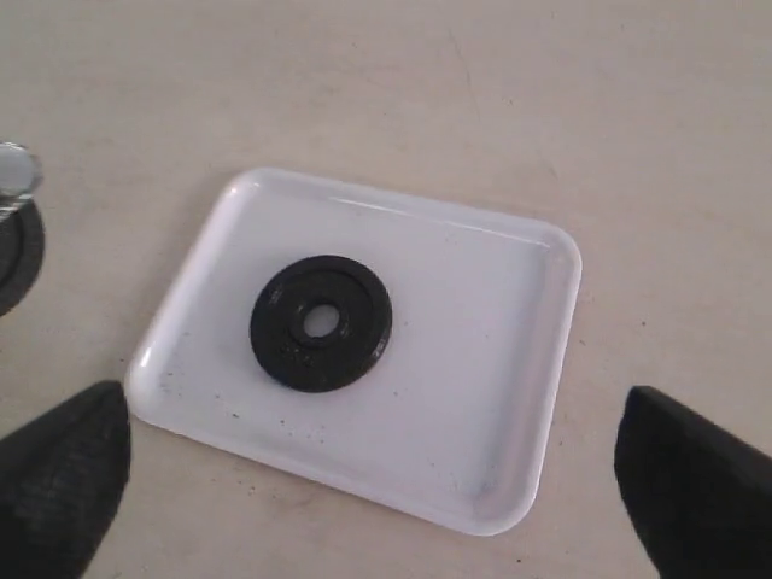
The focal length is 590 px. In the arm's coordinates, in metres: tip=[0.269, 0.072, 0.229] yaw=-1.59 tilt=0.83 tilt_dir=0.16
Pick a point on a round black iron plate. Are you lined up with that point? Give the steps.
Round black iron plate: pixel (306, 362)
Where the gripper would land if lowered vertically: (452, 507)
Error right in the picture ≈ -0.086 m
Error up in the picture ≈ 0.080 m
Picture right, in the arm's axes = (cos(yaw), sin(yaw)) = (cos(-1.59), sin(-1.59)) = (-0.019, -1.000)
Picture up, in the arm's axes = (-sin(yaw), cos(yaw)) = (1.000, -0.019)
Move = error right * picture right + error up * picture up = -0.086 * (-0.019, -1.000) + 0.080 * (1.000, -0.019) = (0.082, 0.084) m
Target = tip + move = (0.269, 0.072) + (0.082, 0.084) = (0.351, 0.156) m
Length of the move = sqrt(0.082^2 + 0.084^2) = 0.117 m
Lined up (within 0.02 m)? 0.117 >= 0.02, so no
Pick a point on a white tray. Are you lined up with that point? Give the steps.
White tray: pixel (436, 437)
Where the gripper would land if lowered vertically: (452, 507)
Error right in the picture ≈ -0.008 m
Error up in the picture ≈ 0.037 m
Picture right, in the arm's axes = (cos(yaw), sin(yaw)) = (cos(-1.59), sin(-1.59)) = (-0.019, -1.000)
Picture up, in the arm's axes = (-sin(yaw), cos(yaw)) = (1.000, -0.019)
Move = error right * picture right + error up * picture up = -0.008 * (-0.019, -1.000) + 0.037 * (1.000, -0.019) = (0.037, 0.007) m
Target = tip + move = (0.269, 0.072) + (0.037, 0.007) = (0.306, 0.079) m
Length of the move = sqrt(0.037^2 + 0.007^2) = 0.038 m
Lined up (within 0.02 m)? 0.038 >= 0.02, so no
